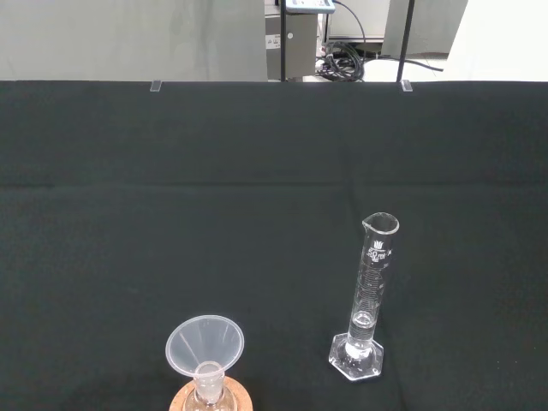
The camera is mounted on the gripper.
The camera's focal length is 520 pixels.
Find the difference in distance from the camera, pixel (2, 351) versus pixel (226, 335). Answer in mm. Reply in plain English. It's 122 millimeters deeper.
What distance is pixel (443, 90) from the camera at? Answer in mm. Reply in plain English. Around 1045 millimeters.
How do pixel (217, 332) and pixel (66, 316) compare, which is closer to the camera? Reply in plain English. Closer: pixel (217, 332)
